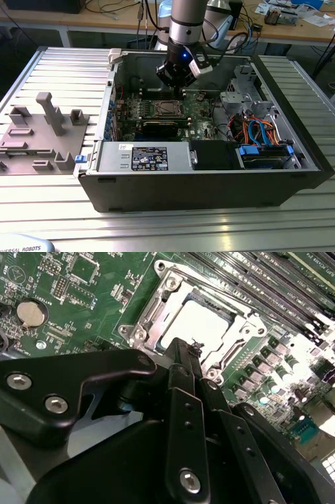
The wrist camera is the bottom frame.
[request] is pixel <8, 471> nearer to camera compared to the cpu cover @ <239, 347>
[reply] Yes.
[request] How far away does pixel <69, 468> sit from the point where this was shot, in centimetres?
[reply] 6.1 cm.
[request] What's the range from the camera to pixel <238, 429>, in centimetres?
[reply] 9.5 cm.
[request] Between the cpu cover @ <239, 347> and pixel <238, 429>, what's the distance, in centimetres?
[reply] 12.8 cm.
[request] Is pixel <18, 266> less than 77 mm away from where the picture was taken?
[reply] No.
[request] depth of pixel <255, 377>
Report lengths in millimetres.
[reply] 226 mm.
